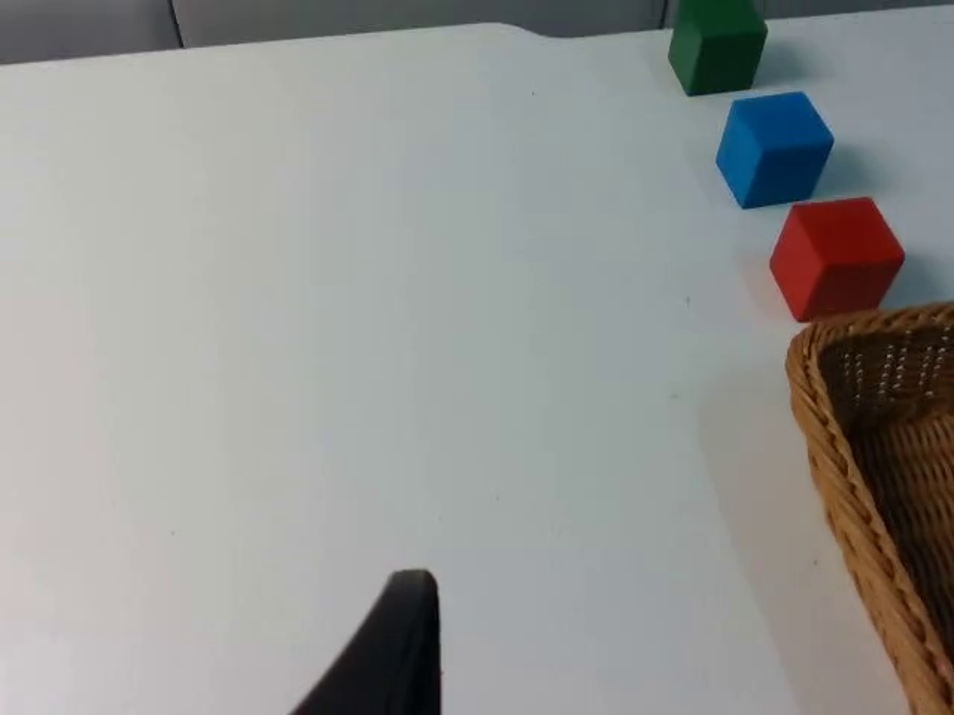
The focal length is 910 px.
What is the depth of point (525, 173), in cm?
61.9
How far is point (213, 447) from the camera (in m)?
0.488
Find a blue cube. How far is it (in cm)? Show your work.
Position in the image: (775, 148)
Opposite edges: (718, 156), (832, 143)
Apparent size = √((832 − 718)² + (156 − 143)²) = 115 px
Actual size ≈ 7.4 cm
Distance from the camera = focal length × actual size ÷ apparent size = 910 × 7.4 ÷ 115 = 58.6 cm
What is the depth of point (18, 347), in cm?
52.5
